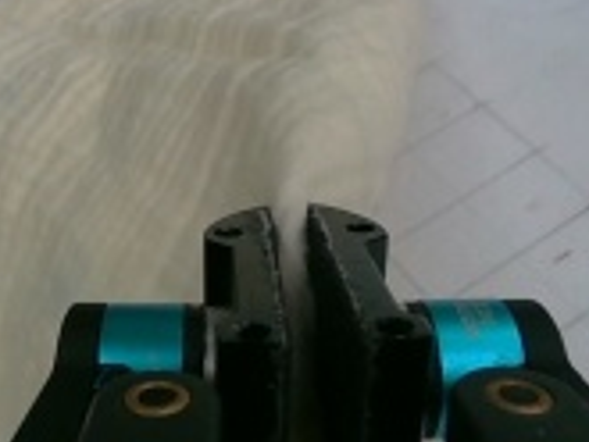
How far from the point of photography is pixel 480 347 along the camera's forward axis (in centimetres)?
8.2

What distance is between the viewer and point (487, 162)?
0.20 m

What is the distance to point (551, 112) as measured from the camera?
20.8 centimetres

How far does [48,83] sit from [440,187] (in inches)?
4.22

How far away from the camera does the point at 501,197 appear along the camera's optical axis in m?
0.19

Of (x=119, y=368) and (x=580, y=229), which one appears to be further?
(x=580, y=229)

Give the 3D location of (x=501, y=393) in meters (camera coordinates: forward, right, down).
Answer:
(0.073, 0.019, 0.016)

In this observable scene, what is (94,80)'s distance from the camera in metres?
0.21

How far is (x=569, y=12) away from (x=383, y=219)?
8.7 cm

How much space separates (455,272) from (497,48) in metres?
0.07

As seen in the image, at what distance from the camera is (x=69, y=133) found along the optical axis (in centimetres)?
19.8

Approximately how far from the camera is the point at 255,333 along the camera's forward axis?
8.0cm

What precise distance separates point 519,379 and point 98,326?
43mm

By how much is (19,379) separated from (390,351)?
0.12 metres

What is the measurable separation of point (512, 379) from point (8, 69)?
181mm

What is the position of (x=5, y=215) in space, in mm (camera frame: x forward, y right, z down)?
(191, -74, -1)

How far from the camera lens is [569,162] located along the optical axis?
0.653 feet

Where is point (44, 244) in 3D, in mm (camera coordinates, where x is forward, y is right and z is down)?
(184, -61, 6)

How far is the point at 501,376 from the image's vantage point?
74 mm

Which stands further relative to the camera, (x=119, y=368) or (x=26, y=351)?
(x=26, y=351)
